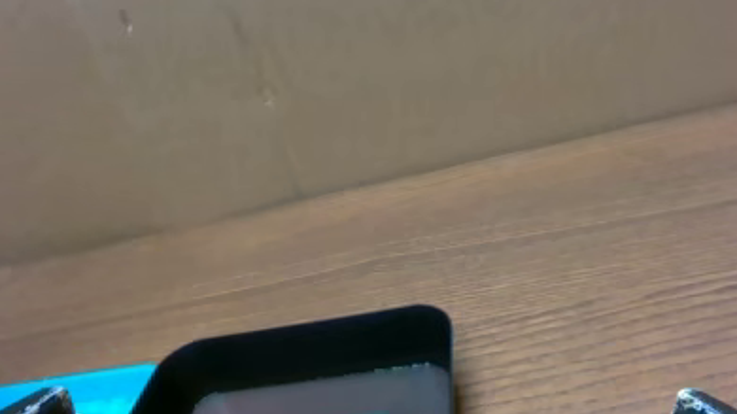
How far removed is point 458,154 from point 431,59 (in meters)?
0.10

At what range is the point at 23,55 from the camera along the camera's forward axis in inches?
23.90

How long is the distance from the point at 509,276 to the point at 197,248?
0.33 meters

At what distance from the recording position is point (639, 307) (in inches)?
14.47

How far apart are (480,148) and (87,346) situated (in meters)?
0.41

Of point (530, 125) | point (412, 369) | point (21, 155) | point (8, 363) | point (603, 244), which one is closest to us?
point (412, 369)

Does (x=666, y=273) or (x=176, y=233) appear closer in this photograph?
(x=666, y=273)

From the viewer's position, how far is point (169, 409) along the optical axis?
14.74 inches

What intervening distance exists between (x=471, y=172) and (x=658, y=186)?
0.17 metres

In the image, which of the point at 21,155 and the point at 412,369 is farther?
the point at 21,155

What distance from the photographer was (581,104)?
0.59 meters

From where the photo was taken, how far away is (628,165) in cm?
52.5

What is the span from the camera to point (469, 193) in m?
0.56

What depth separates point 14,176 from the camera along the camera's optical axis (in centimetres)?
68.2

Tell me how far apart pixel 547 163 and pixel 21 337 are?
51.0cm

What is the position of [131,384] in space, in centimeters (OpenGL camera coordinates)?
(-16.4, -12.3, -42.5)

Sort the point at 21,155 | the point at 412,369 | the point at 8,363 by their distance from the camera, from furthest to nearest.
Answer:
the point at 21,155
the point at 8,363
the point at 412,369

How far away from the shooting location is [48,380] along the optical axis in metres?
0.46

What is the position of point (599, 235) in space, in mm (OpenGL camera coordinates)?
(168, -20, -445)

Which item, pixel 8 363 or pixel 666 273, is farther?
pixel 8 363

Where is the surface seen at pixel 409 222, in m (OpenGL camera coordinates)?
(0.036, -0.013, -0.546)

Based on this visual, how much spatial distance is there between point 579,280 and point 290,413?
0.20 m

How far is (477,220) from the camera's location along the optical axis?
0.52 m
